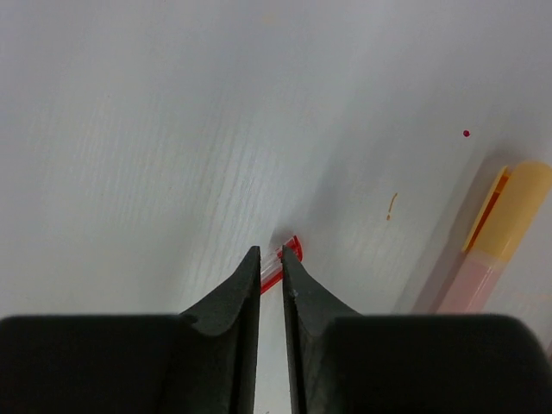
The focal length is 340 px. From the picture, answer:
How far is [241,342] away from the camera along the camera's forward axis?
74 millimetres

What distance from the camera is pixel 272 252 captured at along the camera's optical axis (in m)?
0.168

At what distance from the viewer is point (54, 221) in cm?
18.1

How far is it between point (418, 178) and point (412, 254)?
0.120 feet

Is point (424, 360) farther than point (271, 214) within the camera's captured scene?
No

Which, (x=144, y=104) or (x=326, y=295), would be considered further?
(x=144, y=104)

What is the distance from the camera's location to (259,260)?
0.425 ft

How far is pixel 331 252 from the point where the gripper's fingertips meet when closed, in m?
0.034

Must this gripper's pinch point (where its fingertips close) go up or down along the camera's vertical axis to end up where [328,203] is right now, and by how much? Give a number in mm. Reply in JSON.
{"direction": "up", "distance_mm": 23}

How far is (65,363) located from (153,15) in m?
0.170

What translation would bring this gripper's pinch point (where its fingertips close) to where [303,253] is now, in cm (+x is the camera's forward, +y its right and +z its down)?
(1.8, 1.6, 0.2)

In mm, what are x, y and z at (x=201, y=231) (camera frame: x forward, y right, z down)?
(171, -37, 12)

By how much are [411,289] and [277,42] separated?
13.2cm

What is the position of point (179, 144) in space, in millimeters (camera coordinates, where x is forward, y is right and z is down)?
(166, -47, -31)

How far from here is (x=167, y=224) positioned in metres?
0.173

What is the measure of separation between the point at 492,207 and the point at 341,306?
102mm

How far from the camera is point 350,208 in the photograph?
16.0 cm

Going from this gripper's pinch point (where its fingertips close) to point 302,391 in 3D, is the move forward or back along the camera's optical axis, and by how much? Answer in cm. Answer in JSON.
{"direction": "back", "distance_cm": 8.2}

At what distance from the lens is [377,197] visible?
15.8 cm

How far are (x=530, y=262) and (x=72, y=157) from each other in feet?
0.755

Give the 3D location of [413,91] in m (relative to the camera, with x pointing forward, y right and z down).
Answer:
(0.149, 0.062, -0.052)

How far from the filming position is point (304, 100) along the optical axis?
156 millimetres

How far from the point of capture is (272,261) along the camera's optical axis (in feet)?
0.553

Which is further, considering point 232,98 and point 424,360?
point 232,98

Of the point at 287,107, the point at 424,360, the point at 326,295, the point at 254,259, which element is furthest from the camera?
the point at 287,107

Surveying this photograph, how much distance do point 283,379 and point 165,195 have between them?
11.4 cm

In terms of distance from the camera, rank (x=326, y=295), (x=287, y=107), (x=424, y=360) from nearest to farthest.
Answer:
(x=424, y=360) → (x=326, y=295) → (x=287, y=107)
